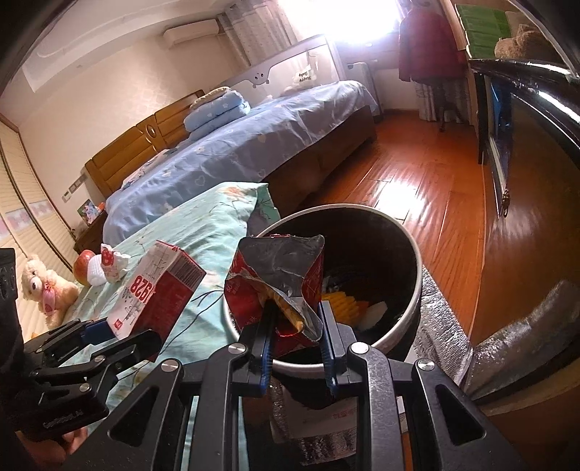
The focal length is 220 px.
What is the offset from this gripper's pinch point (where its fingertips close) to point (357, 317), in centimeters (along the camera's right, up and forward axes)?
(7.3, -4.5, 12.1)

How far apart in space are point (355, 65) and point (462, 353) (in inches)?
86.31

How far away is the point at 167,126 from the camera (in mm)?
2080

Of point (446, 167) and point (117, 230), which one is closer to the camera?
point (117, 230)

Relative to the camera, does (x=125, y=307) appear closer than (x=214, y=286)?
Yes

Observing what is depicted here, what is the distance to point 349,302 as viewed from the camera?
25.1 cm

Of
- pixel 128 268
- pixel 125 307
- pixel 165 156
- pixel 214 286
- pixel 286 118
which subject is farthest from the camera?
pixel 165 156

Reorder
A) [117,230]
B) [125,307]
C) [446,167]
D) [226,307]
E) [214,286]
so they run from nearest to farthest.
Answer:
[125,307] → [226,307] → [214,286] → [117,230] → [446,167]

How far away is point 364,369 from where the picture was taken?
6.8cm

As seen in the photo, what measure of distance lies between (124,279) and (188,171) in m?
0.46

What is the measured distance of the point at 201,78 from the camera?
7.203ft

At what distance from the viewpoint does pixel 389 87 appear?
1737mm

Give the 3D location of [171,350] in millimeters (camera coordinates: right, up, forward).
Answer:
(-112, -93, 165)

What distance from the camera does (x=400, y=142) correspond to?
1.40 metres

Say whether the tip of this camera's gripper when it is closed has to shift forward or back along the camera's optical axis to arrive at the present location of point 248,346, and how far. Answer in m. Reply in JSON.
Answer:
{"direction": "back", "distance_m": 0.048}

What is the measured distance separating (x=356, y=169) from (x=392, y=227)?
1.19m

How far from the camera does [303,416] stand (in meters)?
0.30

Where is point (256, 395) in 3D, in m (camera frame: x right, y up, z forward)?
(-0.013, -0.049, 0.063)

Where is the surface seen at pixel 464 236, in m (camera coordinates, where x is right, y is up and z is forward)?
(0.648, 0.049, 0.675)

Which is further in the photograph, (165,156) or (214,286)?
(165,156)

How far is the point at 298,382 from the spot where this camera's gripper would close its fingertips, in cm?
8.2

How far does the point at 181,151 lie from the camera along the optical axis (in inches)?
54.30

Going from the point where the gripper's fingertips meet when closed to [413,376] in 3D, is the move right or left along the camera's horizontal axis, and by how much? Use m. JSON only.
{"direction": "right", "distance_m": 0.041}

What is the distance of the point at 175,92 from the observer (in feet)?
6.68

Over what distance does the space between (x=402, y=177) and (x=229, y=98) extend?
1413mm

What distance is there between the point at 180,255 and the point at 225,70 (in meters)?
3.56

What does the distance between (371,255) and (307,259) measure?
191 millimetres
